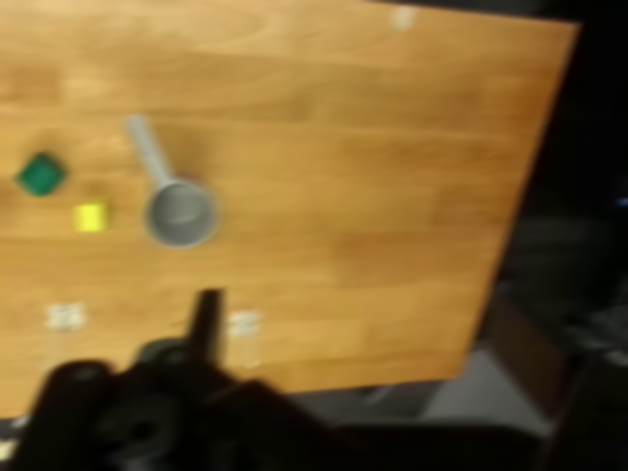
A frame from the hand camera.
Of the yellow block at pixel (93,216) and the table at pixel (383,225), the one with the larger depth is the table.
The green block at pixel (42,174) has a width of 4.8 centimetres.
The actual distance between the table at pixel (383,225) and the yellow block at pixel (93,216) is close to 40.5 centimetres.
